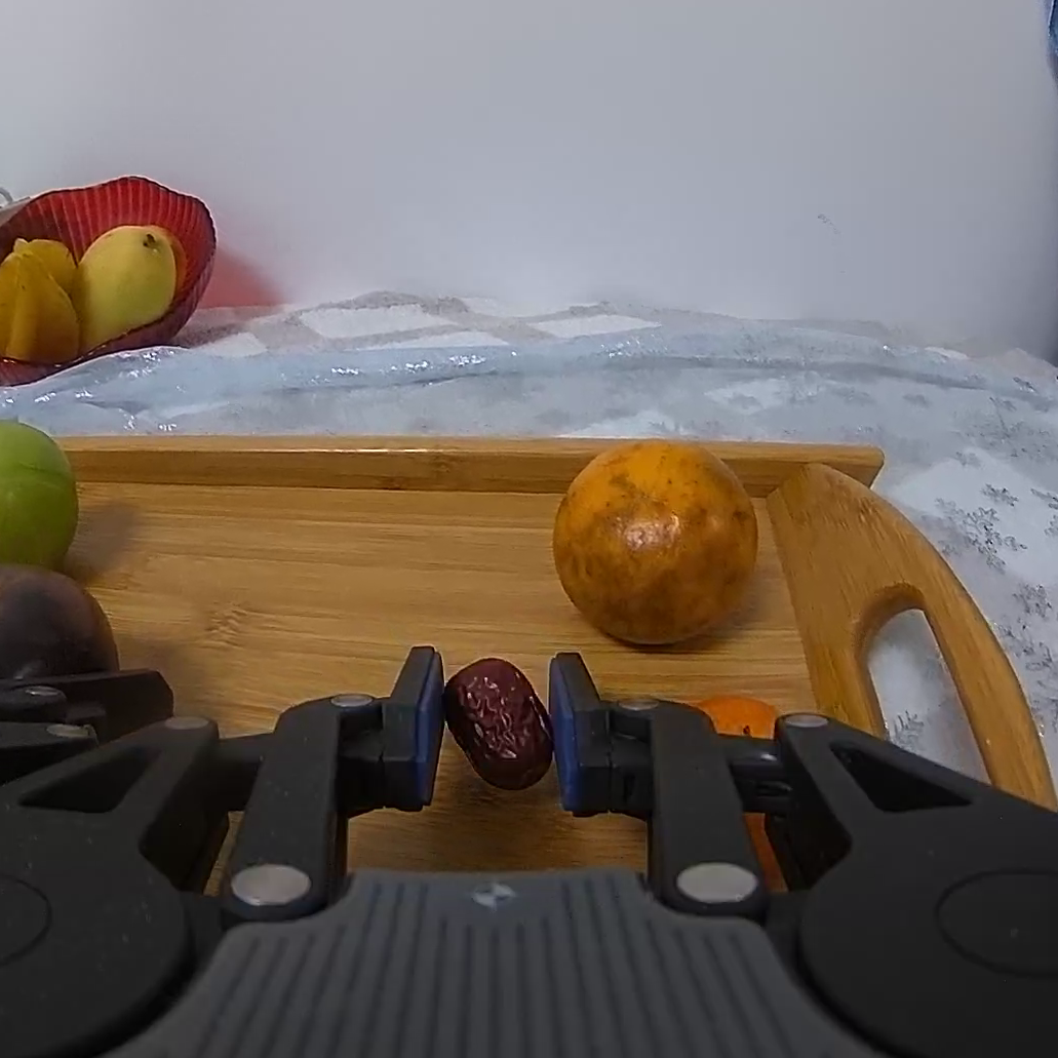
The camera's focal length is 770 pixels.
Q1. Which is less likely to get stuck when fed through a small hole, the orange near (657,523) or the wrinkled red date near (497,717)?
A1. the wrinkled red date

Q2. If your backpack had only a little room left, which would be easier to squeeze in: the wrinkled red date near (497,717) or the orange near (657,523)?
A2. the wrinkled red date

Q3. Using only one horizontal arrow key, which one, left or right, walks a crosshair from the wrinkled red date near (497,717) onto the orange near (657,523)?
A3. right

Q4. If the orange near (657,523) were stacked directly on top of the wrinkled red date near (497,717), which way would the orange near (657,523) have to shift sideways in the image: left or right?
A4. left

